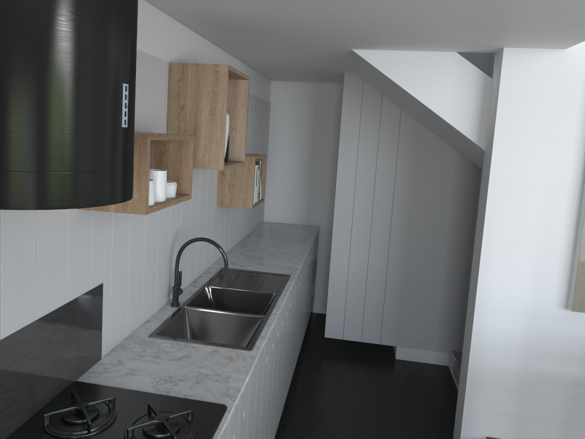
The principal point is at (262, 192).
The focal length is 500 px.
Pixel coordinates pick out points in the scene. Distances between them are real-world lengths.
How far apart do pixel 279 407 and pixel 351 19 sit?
2.11m

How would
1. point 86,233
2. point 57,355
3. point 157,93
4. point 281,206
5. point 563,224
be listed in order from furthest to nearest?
point 281,206
point 563,224
point 157,93
point 86,233
point 57,355

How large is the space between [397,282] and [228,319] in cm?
203

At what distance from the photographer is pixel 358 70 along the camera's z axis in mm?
3628

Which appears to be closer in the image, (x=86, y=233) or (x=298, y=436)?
(x=86, y=233)

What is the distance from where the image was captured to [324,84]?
487 centimetres

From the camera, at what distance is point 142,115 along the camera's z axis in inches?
83.4

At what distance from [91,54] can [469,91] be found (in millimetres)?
2428

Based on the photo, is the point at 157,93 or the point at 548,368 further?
the point at 548,368

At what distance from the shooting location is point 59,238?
159cm

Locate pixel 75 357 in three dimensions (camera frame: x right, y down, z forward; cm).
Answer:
(-64, 57, 174)

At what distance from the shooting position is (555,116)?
2630 millimetres

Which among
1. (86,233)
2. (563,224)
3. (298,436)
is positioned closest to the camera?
(86,233)

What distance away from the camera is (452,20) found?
2116 mm

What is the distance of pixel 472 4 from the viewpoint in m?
1.86

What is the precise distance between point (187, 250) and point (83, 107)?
6.34 feet

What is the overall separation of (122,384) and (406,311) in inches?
113

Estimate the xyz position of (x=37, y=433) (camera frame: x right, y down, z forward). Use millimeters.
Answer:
(-640, 686, 1437)

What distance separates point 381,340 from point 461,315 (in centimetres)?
66

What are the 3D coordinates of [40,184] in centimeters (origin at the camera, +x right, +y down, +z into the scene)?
(-41, -1, 93)

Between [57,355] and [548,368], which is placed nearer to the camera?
[57,355]

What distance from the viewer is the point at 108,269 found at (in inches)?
76.0

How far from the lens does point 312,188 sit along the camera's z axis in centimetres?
500
